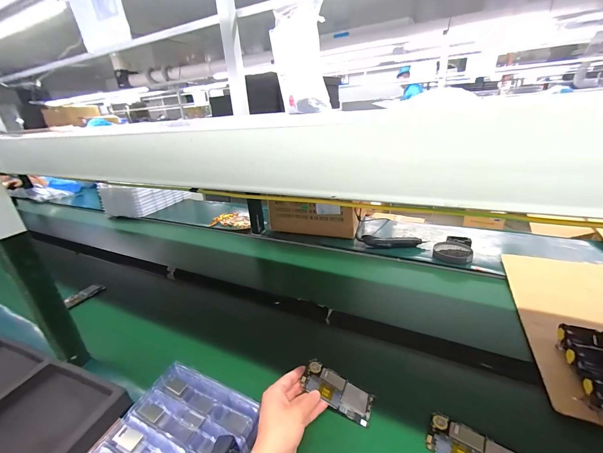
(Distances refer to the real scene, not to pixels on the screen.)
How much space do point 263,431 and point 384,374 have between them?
0.333 metres

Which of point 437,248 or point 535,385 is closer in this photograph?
point 535,385

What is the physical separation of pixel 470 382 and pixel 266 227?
82.7cm

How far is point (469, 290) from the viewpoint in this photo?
32.59 inches

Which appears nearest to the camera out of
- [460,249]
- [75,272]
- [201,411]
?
[201,411]

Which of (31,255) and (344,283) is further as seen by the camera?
(344,283)

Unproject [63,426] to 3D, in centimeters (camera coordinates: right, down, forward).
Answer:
(-38.8, 32.6, 45.4)

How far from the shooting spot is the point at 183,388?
499 mm

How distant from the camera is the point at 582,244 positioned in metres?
0.921

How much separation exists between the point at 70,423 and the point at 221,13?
3.343ft

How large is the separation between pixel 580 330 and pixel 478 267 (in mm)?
301

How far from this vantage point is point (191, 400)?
1.578 feet

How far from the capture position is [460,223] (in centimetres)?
253.0

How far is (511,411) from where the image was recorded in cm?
48.7

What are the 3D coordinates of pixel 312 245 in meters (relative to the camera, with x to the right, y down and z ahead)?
(0.042, 0.075, 1.100)

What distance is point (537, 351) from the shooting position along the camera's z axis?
0.539m

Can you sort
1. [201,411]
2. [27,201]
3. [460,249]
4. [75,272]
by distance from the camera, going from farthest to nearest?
[27,201]
[75,272]
[460,249]
[201,411]

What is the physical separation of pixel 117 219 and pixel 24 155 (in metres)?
1.274

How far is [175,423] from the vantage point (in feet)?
1.482

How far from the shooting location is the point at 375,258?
3.329 feet

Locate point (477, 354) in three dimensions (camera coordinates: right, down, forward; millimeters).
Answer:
(350, 253, 553)

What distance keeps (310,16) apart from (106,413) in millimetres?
839

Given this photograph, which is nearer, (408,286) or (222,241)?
(408,286)
